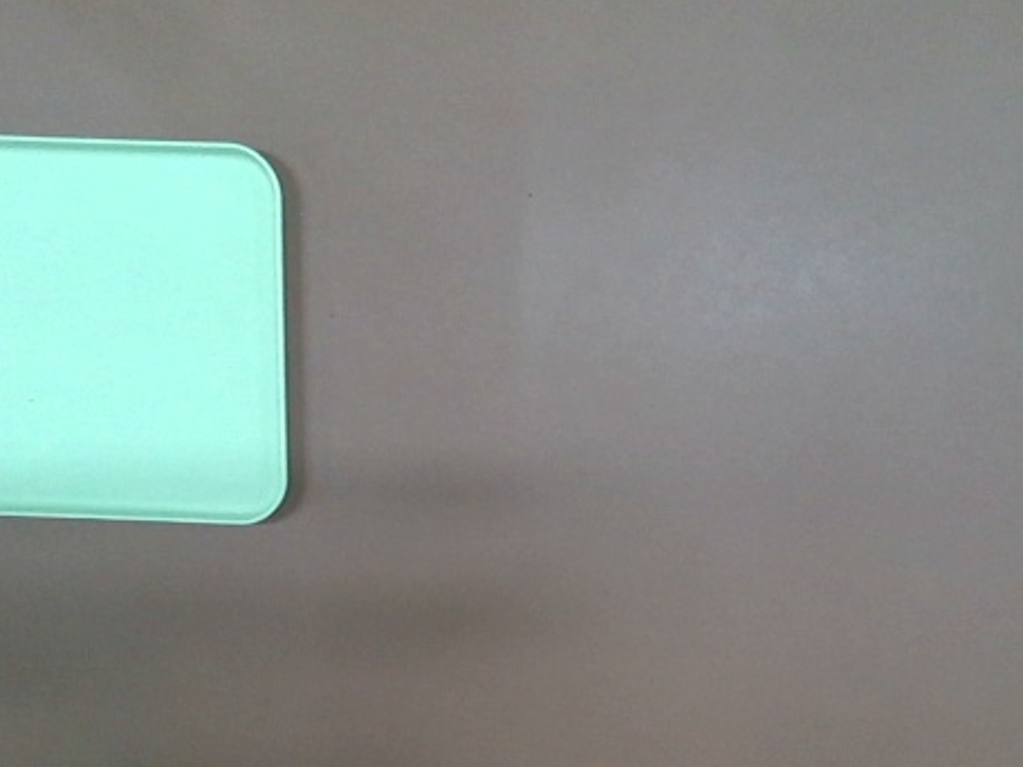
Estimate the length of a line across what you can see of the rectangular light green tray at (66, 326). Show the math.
Physical size ≈ 26.8 cm
Opposite edges: (69, 516), (82, 139)
Size in pixels = √((82 − 69)² + (516 − 139)²) = 377 px
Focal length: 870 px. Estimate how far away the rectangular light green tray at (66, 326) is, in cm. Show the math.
Depth = focal length × physical size / size in pixels = 870 × 26.8 / 377 = 61.8 cm
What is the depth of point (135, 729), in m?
0.677
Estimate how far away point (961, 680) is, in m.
0.655
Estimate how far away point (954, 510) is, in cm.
63.2
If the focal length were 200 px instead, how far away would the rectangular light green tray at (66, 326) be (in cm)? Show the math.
Depth = focal length × physical size / size in pixels = 200 × 26.8 / 377 = 14.2 cm
